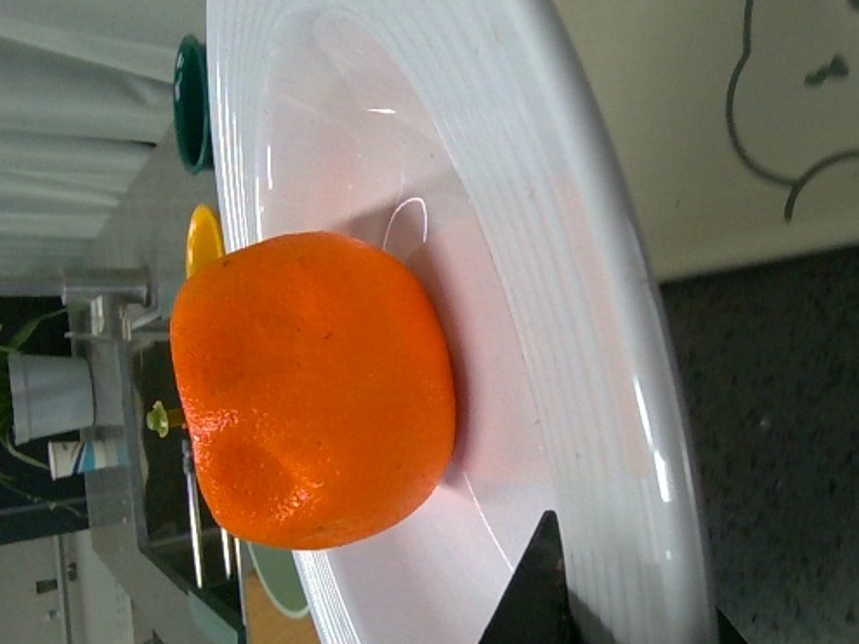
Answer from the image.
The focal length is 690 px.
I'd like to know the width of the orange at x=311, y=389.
Best guess: 5.8 cm.
